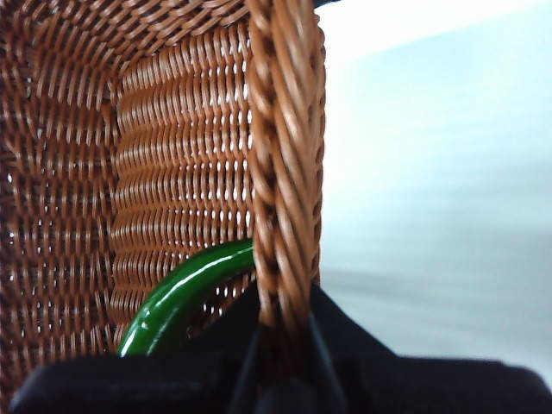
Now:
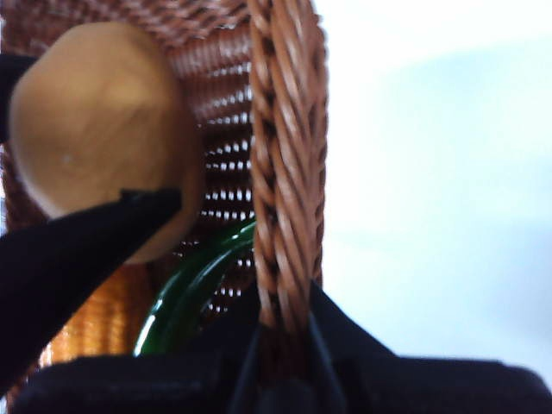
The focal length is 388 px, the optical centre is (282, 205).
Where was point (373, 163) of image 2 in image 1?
hidden
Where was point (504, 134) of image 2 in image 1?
[425, 145]
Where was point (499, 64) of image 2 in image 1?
[415, 78]
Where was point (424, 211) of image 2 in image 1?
[361, 229]
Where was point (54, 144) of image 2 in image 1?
out of view
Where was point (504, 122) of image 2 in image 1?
[424, 133]
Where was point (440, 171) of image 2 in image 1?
[371, 187]
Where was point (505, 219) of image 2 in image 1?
[434, 228]
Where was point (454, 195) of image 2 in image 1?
[386, 210]
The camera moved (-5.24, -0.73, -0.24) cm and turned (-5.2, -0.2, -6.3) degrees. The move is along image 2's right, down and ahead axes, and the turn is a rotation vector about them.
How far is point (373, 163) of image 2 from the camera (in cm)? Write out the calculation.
Same point in image 1: hidden, so can't triangulate
Depth by eye ≈ 36.4 cm
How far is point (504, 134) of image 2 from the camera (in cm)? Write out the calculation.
Same point in image 1: (425, 145)
Lens distortion: small
Without the rotation = (425, 145) rotated by (5.2, 0.2, 6.3) degrees = (437, 125)
Shift in x = 437 - 504 = -67 px
Pixels from centre = 437 - 282 = 155 px
Depth = (focal length * move right - pixels from centre * move ahead) / shift = (388 * (-5.24) - 155 * (-0.24)) / (-67) = (-2033.12 - (-37.2)) / (-67) = -1995.92 / (-67) = 29.8 cm
